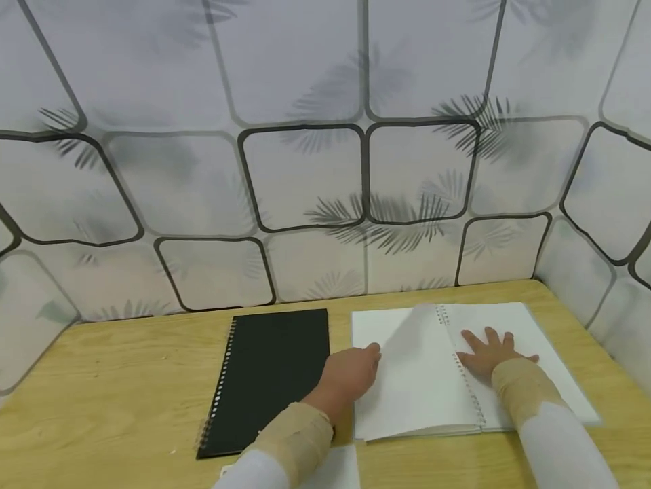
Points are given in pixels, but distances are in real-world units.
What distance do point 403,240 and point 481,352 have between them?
258 millimetres

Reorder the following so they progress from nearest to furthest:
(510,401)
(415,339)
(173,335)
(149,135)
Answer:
(510,401) < (149,135) < (415,339) < (173,335)

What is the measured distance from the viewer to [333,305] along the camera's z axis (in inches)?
26.73

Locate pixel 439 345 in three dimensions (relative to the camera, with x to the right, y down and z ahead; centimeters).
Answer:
(20.3, 20.0, 55.9)

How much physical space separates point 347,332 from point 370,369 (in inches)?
5.83

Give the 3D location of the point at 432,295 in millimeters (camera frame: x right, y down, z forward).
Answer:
(226, 121, 668)

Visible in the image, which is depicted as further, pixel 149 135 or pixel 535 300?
pixel 535 300

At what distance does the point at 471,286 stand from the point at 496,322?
12.3 cm

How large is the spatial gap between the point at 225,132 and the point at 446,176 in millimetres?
360

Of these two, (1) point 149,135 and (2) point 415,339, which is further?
(2) point 415,339

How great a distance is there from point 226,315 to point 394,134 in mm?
497

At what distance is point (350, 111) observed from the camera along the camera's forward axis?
491 millimetres

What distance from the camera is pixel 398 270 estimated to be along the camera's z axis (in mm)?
662

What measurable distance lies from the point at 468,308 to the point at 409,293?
0.413 ft

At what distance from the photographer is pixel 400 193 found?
0.569 metres

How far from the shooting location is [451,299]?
653 mm

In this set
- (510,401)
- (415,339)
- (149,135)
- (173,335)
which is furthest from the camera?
(173,335)

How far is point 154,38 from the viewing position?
0.432 metres

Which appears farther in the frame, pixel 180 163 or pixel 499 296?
pixel 499 296

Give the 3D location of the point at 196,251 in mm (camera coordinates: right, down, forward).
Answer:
(-233, 14, 629)

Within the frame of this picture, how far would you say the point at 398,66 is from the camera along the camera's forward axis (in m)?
0.455

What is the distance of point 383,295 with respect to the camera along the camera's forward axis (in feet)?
2.281

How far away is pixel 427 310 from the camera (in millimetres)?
629
